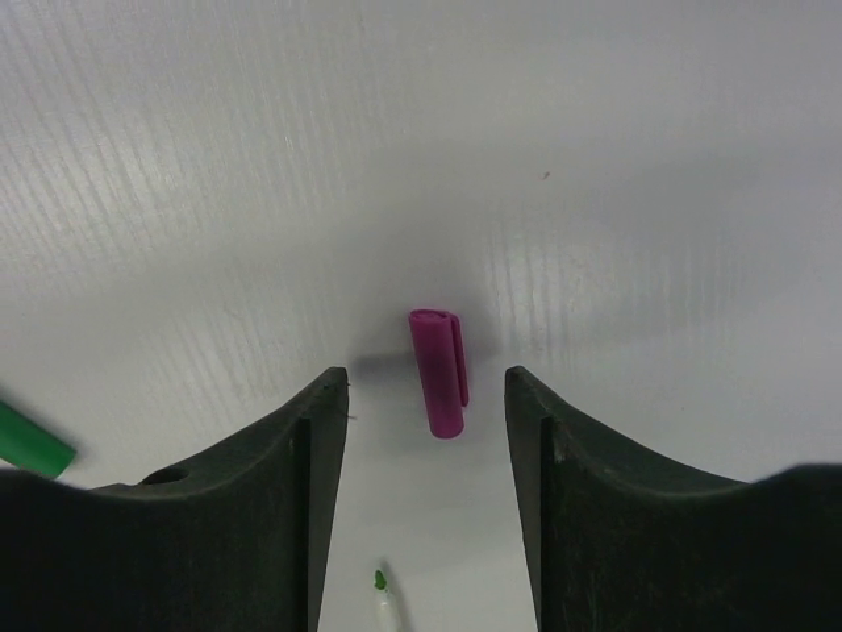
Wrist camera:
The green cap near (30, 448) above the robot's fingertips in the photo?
no
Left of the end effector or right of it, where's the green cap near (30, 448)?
left
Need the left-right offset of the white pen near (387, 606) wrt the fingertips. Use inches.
0.6 in to the left
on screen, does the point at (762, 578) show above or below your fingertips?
below
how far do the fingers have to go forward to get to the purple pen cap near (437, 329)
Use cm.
0.9 cm
